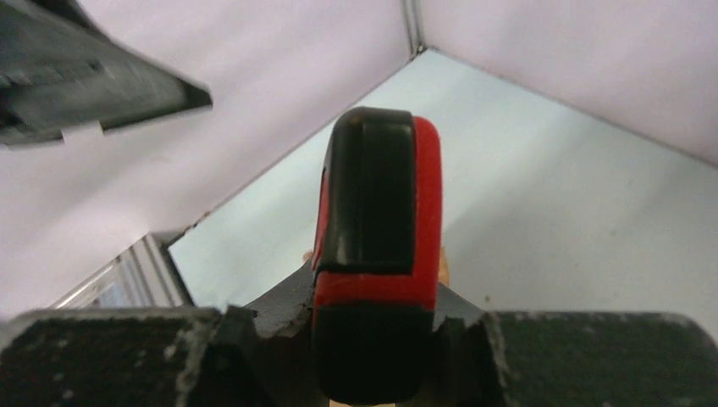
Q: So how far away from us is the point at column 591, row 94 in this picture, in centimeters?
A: The scene depth at the point at column 591, row 94 is 60 cm.
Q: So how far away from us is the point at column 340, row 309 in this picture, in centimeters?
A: The scene depth at the point at column 340, row 309 is 7 cm.
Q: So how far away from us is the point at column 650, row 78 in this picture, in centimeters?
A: The scene depth at the point at column 650, row 78 is 52 cm.
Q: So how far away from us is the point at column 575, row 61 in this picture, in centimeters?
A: The scene depth at the point at column 575, row 61 is 59 cm.
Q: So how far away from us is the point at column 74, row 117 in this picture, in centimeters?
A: The scene depth at the point at column 74, row 117 is 17 cm.
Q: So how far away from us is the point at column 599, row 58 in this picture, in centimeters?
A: The scene depth at the point at column 599, row 58 is 55 cm.
